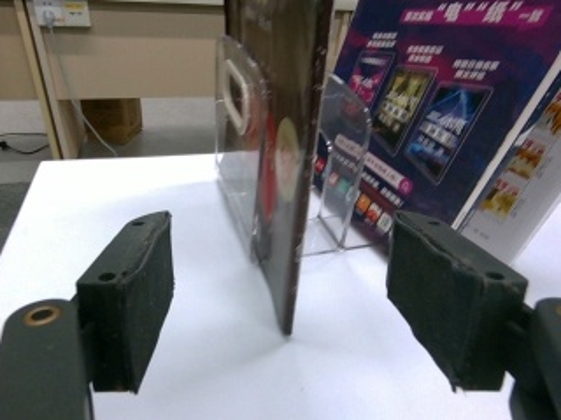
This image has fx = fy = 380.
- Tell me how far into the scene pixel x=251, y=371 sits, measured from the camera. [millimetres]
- 231 millimetres.
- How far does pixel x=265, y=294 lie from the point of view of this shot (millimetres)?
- 283 millimetres.
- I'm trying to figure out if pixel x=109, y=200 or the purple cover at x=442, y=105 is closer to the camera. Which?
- The purple cover at x=442, y=105.
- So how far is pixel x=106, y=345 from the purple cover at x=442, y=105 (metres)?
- 0.281 metres.
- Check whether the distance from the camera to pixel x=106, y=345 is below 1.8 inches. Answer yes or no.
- No.
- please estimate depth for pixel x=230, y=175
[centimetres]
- 34.0 centimetres.
